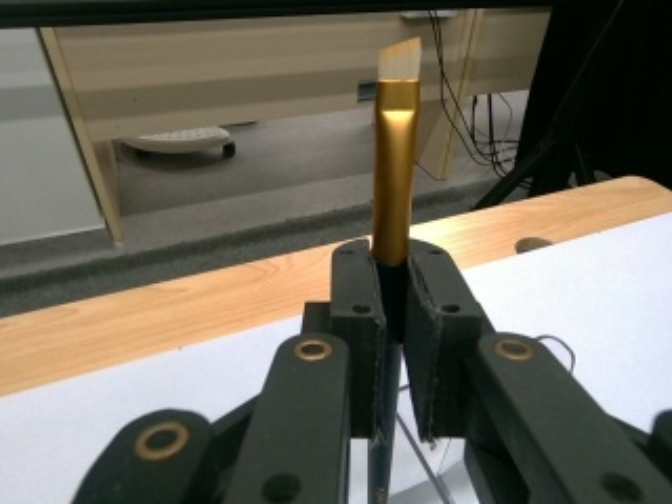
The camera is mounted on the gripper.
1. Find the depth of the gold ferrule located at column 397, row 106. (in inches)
Depth: 3.5 inches.
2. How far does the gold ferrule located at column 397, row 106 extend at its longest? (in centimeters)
Probably 3.8 centimeters.
